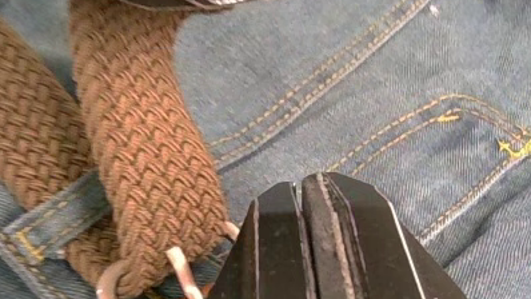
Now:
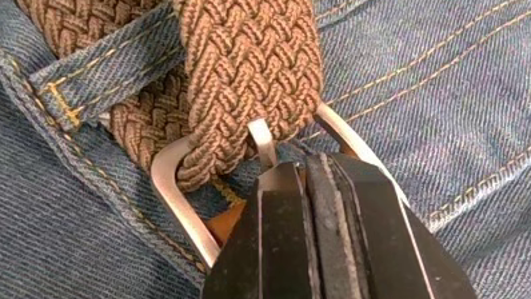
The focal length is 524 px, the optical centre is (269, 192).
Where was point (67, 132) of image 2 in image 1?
[34, 266]
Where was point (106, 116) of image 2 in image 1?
[61, 252]
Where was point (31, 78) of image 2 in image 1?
[4, 230]
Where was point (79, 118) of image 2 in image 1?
[42, 254]
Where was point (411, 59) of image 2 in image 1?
hidden
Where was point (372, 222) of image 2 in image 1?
on the gripper
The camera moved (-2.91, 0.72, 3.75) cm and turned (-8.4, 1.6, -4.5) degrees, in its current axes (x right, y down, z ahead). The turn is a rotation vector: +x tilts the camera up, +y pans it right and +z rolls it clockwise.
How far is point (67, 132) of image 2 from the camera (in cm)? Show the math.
Same point in image 1: (34, 266)
Lens distortion: small
With the camera's turn undone = (34, 266) rotated by (8.4, -1.6, 4.5) degrees = (16, 170)
Shift in x = 16 − 67 = -51 px
Pixels from centre = 16 − 269 = -253 px
Depth = (focal length × move right − pixels from centre × move ahead) ÷ shift = (524 × (-2.91) − (-253) × 3.75) ÷ (-51) = (-1524.84 − (-948.75)) ÷ (-51) = -576.09 ÷ (-51) = 11.3 cm
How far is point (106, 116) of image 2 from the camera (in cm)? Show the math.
Same point in image 1: (61, 252)
Lens distortion: small
With the camera's turn undone = (61, 252) rotated by (8.4, -1.6, 4.5) degrees = (44, 158)
Shift in x = 44 − 106 = -62 px
Pixels from centre = 44 − 269 = -225 px
Depth = (focal length × move right − pixels from centre × move ahead) ÷ shift = (524 × (-2.91) − (-225) × 3.75) ÷ (-62) = (-1524.84 − (-843.75)) ÷ (-62) = -681.09 ÷ (-62) = 11.0 cm
